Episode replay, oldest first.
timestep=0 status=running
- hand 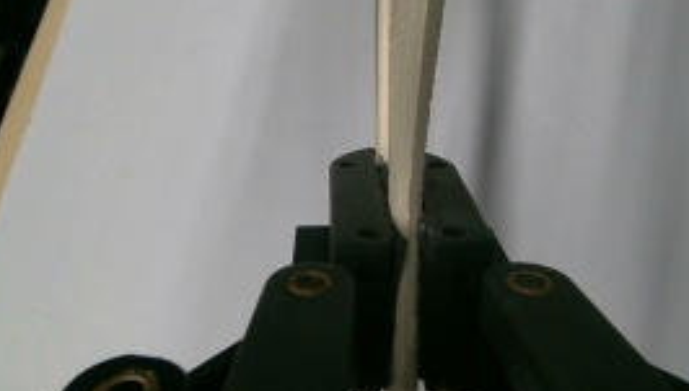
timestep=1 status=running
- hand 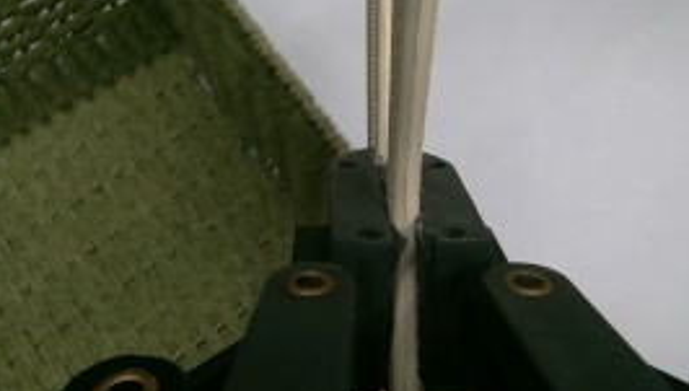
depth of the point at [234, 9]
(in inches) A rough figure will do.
8

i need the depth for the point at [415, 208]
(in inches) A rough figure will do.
4

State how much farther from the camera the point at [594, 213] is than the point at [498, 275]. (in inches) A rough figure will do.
10

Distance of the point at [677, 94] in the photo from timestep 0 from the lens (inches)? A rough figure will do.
6

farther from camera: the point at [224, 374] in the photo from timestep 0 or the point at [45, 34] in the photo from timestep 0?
point at [45, 34] in the photo from timestep 0

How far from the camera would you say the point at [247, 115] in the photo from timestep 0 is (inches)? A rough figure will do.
10

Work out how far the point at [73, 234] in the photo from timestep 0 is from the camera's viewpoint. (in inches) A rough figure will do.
13

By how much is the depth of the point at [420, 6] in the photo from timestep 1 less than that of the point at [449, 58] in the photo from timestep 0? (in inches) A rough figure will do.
5

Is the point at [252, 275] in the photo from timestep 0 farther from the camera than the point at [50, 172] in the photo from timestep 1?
no

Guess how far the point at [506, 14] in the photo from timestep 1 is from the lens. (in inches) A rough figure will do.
14

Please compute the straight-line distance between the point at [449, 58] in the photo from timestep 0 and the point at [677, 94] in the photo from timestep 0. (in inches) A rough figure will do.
3

